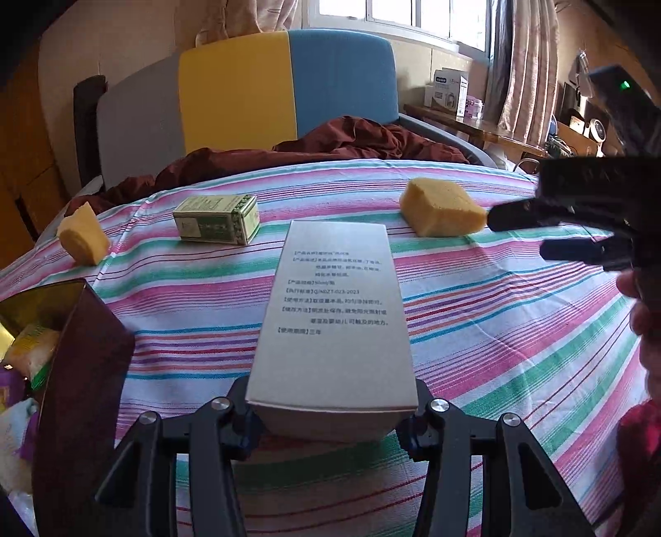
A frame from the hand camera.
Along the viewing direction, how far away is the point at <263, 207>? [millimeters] About 237 millimeters.
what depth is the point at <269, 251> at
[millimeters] About 189 millimeters.
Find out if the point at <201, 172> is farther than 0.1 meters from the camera Yep.
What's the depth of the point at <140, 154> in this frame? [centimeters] About 60.2 centimeters.
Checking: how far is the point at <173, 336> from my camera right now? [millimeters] About 132 millimeters.
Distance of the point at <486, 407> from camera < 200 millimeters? Yep.
